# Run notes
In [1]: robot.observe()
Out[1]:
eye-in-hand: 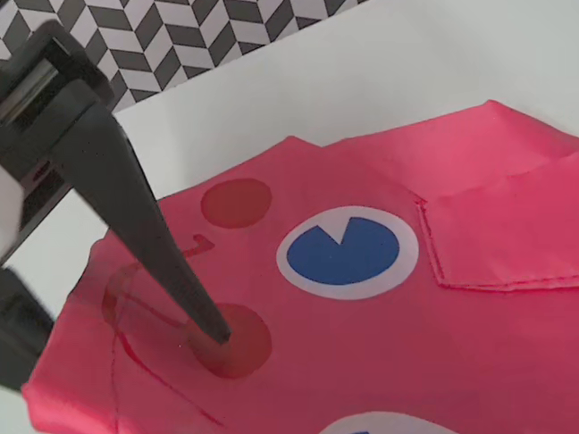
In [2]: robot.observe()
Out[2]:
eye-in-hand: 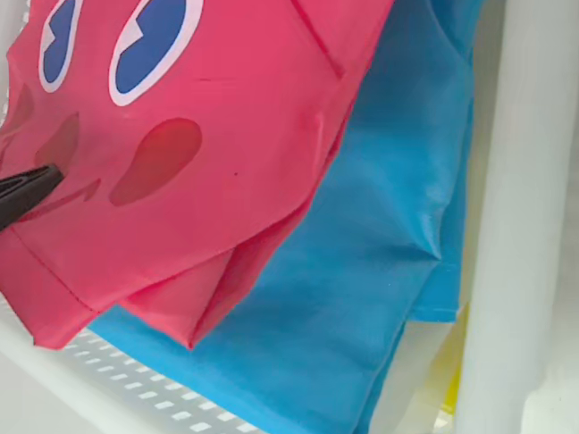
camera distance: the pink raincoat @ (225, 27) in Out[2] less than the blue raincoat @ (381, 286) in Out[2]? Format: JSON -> {"answer": true}
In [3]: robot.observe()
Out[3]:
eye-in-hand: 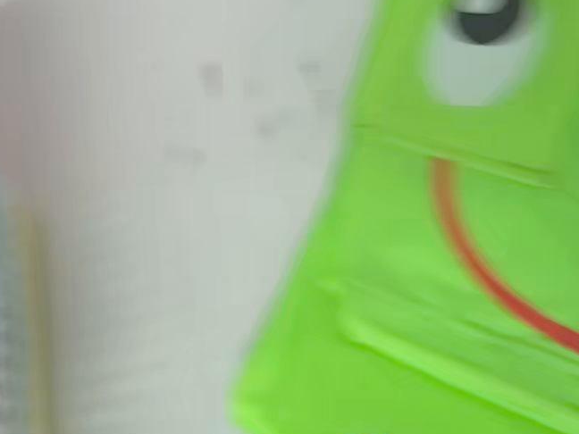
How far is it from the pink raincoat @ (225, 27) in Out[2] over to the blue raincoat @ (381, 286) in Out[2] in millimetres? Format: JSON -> {"answer_mm": 89}
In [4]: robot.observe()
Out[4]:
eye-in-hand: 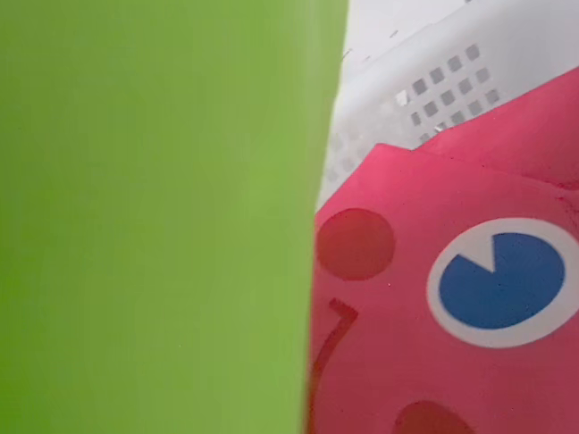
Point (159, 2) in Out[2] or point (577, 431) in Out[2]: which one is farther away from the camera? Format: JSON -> {"answer": "point (577, 431) in Out[2]"}
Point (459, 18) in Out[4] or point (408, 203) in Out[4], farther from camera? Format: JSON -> {"answer": "point (459, 18) in Out[4]"}
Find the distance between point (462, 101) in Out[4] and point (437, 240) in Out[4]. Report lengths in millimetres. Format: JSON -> {"answer_mm": 105}
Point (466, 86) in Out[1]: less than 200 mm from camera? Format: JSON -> {"answer": false}
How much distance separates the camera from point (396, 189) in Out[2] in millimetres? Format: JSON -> {"answer_mm": 203}
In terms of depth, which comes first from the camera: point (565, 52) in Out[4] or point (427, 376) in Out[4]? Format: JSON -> {"answer": "point (427, 376) in Out[4]"}
